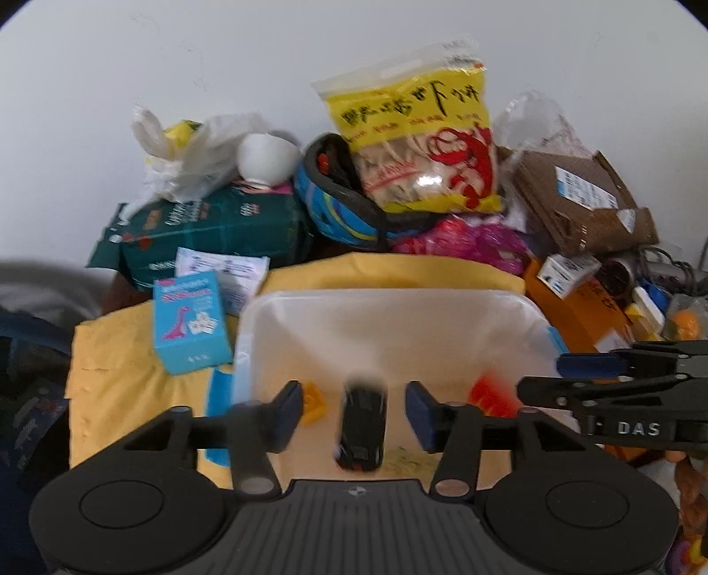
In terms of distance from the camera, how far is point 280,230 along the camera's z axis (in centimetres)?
43.3

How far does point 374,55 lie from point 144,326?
20.85 inches

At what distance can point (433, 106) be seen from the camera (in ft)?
1.373

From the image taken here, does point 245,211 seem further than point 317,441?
Yes

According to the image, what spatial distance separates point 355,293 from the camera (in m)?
0.278

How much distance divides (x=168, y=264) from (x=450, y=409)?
44.1 centimetres

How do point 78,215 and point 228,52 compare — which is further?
point 78,215

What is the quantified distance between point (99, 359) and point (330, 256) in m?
0.362

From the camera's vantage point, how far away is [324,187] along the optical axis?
16.79 inches

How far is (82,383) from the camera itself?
284 mm

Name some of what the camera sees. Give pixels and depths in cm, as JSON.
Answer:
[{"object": "blue helmet", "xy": [336, 212], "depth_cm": 44.8}, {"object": "yellow shrimp snack bag", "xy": [425, 146], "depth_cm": 43.1}, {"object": "white plastic bin", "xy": [390, 310], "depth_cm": 29.1}, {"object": "cardboard parcel", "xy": [580, 199], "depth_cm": 40.0}, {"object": "black toy car", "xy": [361, 425], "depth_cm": 13.6}, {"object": "blurred red block", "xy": [491, 394], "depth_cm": 33.8}]

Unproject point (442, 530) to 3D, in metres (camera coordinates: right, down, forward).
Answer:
(0.016, 0.038, 0.048)

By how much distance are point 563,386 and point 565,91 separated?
69.7 centimetres

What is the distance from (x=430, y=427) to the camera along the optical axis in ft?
0.341

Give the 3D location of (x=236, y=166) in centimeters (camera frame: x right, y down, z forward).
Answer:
(-17.8, -22.7, 44.9)

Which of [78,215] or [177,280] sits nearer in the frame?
[177,280]

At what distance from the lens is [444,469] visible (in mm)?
66

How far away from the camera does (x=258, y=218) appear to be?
1.389 feet
